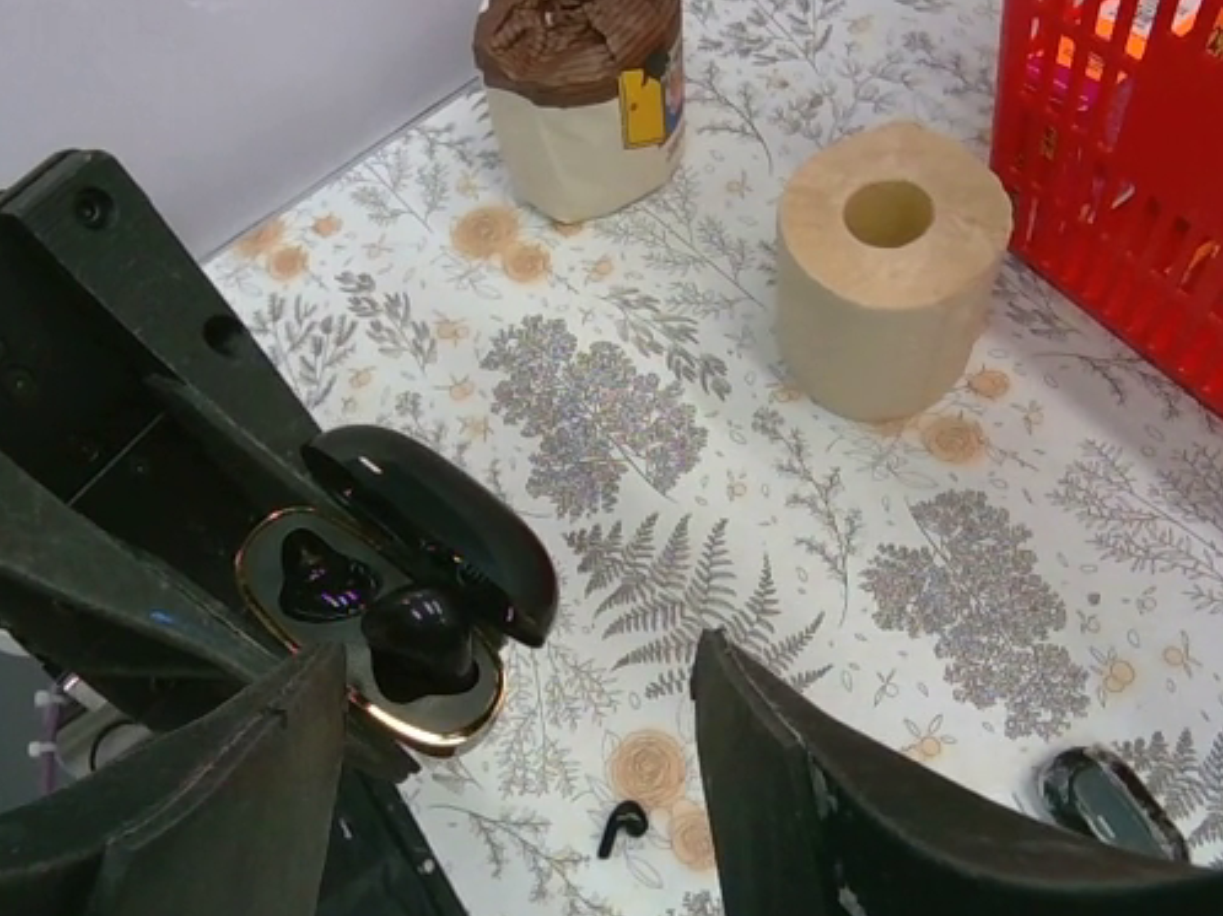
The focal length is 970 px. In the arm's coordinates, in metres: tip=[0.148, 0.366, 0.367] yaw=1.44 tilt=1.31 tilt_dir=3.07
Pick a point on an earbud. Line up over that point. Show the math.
Earbud: pixel (416, 629)
Going straight down, the gripper lands at: (696, 878)
Error right in the image ≈ -0.017 m
Error up in the image ≈ 0.006 m
Image right, in the arm's axes = (cos(yaw), sin(yaw)) = (cos(1.44), sin(1.44)) = (0.130, 0.991)
Image up, in the arm's axes = (-sin(yaw), cos(yaw)) = (-0.991, 0.130)
Move = error right · image right + error up · image up = -0.017 · (0.130, 0.991) + 0.006 · (-0.991, 0.130) = (-0.008, -0.016) m
New position = tip + move = (0.148, 0.366) + (-0.008, -0.016) = (0.140, 0.350) m
Length of the move = √((-0.008)² + (-0.016)²) = 0.018 m
Lined up before the move (within 0.02 m)? 0.018 < 0.02, so yes
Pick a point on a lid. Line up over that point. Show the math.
Lid: pixel (406, 489)
Going straight down, the gripper lands at: (696, 878)
Error right in the image ≈ -0.018 m
Error up in the image ≈ 0.028 m
Image right, in the arm's axes = (cos(yaw), sin(yaw)) = (cos(1.44), sin(1.44)) = (0.130, 0.991)
Image up, in the arm's axes = (-sin(yaw), cos(yaw)) = (-0.991, 0.130)
Move = error right · image right + error up · image up = -0.018 · (0.130, 0.991) + 0.028 · (-0.991, 0.130) = (-0.030, -0.014) m
New position = tip + move = (0.148, 0.366) + (-0.030, -0.014) = (0.118, 0.352) m
Length of the move = √((-0.030)² + (-0.014)²) = 0.033 m
Lined up before the move (within 0.02 m)? 0.033 ≥ 0.02, so no
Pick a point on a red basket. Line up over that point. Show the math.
Red basket: pixel (1153, 131)
Going straight down, the gripper lands at: (696, 878)
Error right in the image ≈ 0.218 m
Error up in the image ≈ 0.275 m
Image right, in the arm's axes = (cos(yaw), sin(yaw)) = (cos(1.44), sin(1.44)) = (0.130, 0.991)
Image up, in the arm's axes = (-sin(yaw), cos(yaw)) = (-0.991, 0.130)
Move = error right · image right + error up · image up = 0.218 · (0.130, 0.991) + 0.275 · (-0.991, 0.130) = (-0.244, 0.252) m
New position = tip + move = (0.148, 0.366) + (-0.244, 0.252) = (-0.096, 0.618) m
Length of the move = √((-0.244)² + 0.252²) = 0.351 m
Lined up before the move (within 0.02 m)? 0.351 ≥ 0.02, so no
